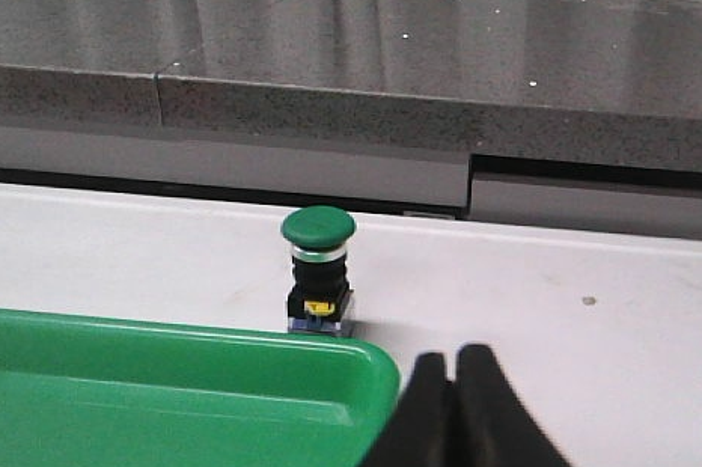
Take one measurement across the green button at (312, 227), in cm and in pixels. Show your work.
Real span ≈ 3.7 cm
Edge pixels: (282, 227), (354, 227)
Span in the image = 354 - 282 = 72 px
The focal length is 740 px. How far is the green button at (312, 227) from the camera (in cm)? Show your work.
Depth = focal length · real span / span in the image = 740 · 3.7 / 72 = 38.0 cm
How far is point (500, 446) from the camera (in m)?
0.083
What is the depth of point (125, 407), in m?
0.363
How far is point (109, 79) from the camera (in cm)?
52.4
